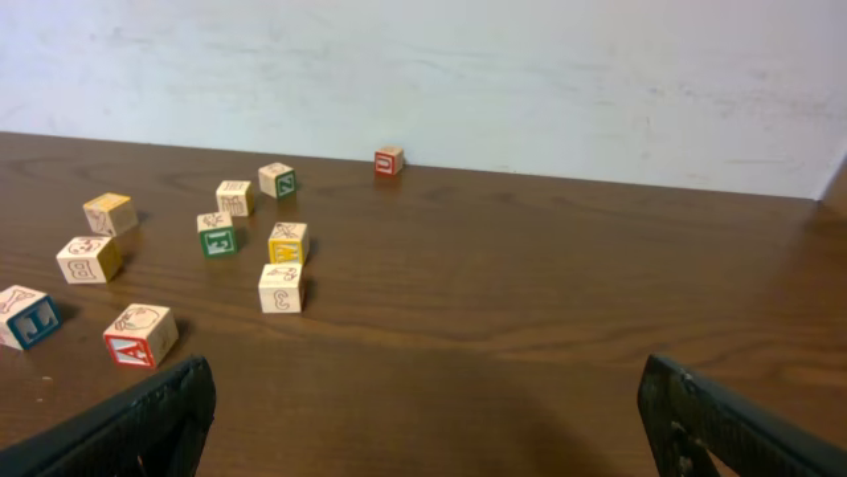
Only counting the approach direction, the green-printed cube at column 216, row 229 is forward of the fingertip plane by 28.4 centimetres.
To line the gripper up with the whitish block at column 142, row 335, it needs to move 18.0 centimetres left.
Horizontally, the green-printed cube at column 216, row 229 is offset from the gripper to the left.
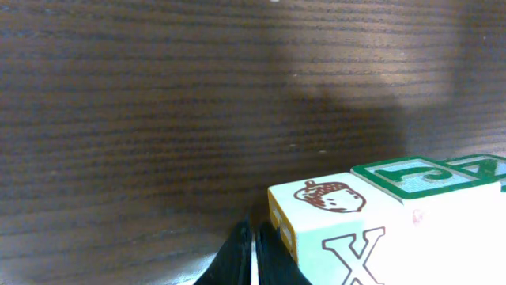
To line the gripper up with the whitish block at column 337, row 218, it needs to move 2.4 centimetres right.
